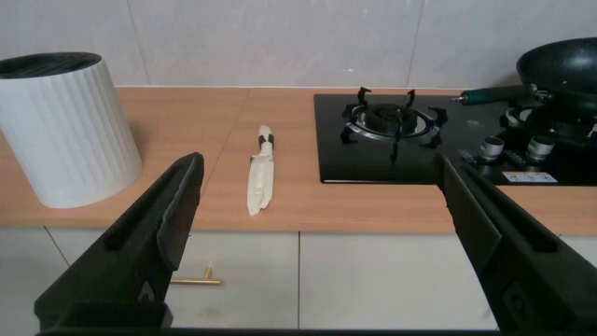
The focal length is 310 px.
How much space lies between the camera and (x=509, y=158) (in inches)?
22.73

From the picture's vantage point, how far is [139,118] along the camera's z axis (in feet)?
2.33

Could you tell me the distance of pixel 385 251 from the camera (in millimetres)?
524

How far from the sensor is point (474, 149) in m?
0.60

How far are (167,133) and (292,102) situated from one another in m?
0.32

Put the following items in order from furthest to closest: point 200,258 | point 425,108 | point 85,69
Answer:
point 425,108
point 200,258
point 85,69

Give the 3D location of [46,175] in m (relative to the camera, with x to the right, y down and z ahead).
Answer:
(-0.362, 0.011, 0.437)

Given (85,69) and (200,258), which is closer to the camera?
(85,69)

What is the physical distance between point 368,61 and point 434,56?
19.9cm

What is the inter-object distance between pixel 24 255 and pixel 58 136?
0.27 m

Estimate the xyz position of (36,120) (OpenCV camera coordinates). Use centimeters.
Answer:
(-33.6, -6.0, 39.1)

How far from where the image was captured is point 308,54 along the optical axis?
36.02 inches

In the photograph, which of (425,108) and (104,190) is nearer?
(104,190)

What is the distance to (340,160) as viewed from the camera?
0.56 m

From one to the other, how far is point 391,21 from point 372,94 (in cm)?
21.7

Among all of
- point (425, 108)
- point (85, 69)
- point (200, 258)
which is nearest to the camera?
point (85, 69)

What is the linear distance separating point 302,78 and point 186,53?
14.18 inches

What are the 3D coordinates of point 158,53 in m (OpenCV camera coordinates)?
(-0.417, -0.343, 0.913)

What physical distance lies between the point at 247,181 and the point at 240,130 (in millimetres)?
189

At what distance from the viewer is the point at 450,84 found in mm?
970

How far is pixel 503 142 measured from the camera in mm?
583

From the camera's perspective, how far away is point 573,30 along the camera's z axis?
2.897 feet

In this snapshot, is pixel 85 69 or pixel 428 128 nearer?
pixel 85 69
